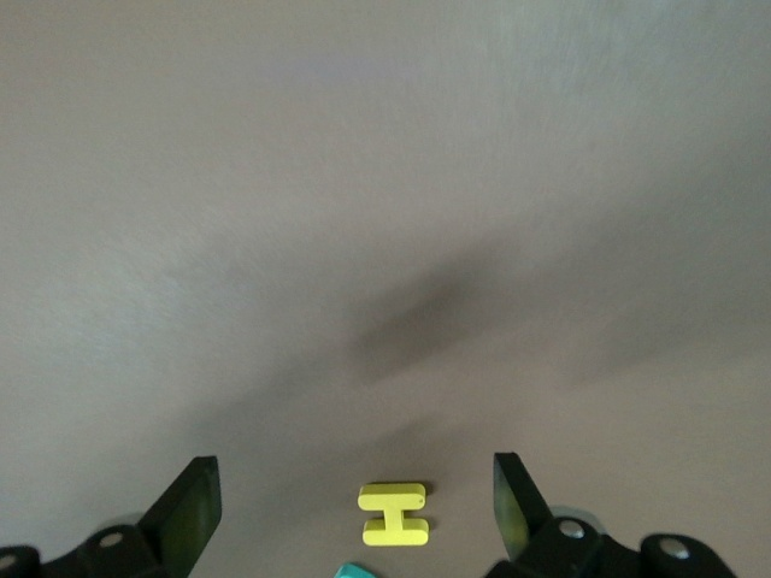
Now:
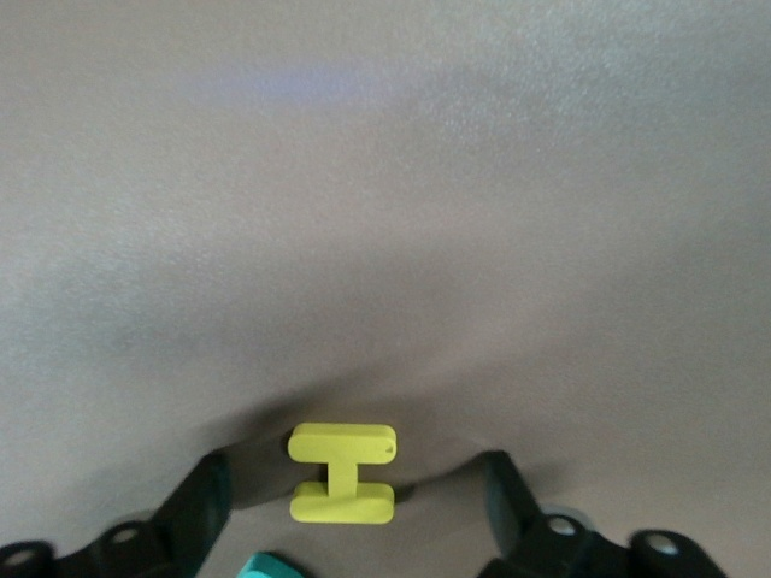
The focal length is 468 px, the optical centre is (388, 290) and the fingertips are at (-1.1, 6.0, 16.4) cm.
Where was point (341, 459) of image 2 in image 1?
[391, 507]
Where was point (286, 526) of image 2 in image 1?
[361, 547]
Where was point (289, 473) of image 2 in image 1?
[360, 515]
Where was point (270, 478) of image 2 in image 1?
[347, 516]
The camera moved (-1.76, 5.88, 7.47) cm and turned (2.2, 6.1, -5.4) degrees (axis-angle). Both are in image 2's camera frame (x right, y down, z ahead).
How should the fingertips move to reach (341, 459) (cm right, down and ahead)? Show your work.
Match in image 1: (391, 507)
Lens distortion: small
Corrected for the turn = (391, 507) rotated by (-2.2, -6.1, 5.4) degrees = (319, 528)
Disparity in y = 528 - 459 = 69 px
Pixels from centre = 528 - 290 = 238 px
Depth = (focal length × move down - pixels from centre × move ahead) / disparity = (468 × 5.88 - 238 × 7.47) / 69 = (2751.84 - 1777.86) / 69 = 973.98 / 69 = 14.1 cm
Right of the camera = (x - centre x) × depth / focal length = (341 - 388) × 14.1 / 468 = -1.4 cm
Down from the camera = (y - centre y) × depth / focal length = (459 - 290) × 14.1 / 468 = 5.1 cm
Offset = (right, down, depth) - fingertips = (-1.4, 5.1, 14.1) - (-1.1, 6.0, 16.4) = (-0.3, -0.9, -2.3) cm
Would closing now pinch that exact spot? maybe
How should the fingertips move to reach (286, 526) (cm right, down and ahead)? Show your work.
Match in image 1: (361, 547)
Lens distortion: small
Corrected for the turn = (361, 547) rotated by (-2.2, -6.1, 5.4) degrees = (283, 569)
Disparity in y = 569 - 526 = 43 px
Pixels from centre = 569 - 290 = 279 px
Depth = (focal length × move down - pixels from centre × move ahead) / disparity = (468 × 5.88 - 279 × 7.47) / 43 = (2751.84 - 2084.13) / 43 = 667.71 / 43 = 15.5 cm
Right of the camera = (x - centre x) × depth / focal length = (286 - 388) × 15.5 / 468 = -3.4 cm
Down from the camera = (y - centre y) × depth / focal length = (526 - 290) × 15.5 / 468 = 7.8 cm
Offset = (right, down, depth) - fingertips = (-3.4, 7.8, 15.5) - (-1.1, 6.0, 16.4) = (-2.3, 1.8, -0.9) cm
Would closing now pinch that exact spot? no
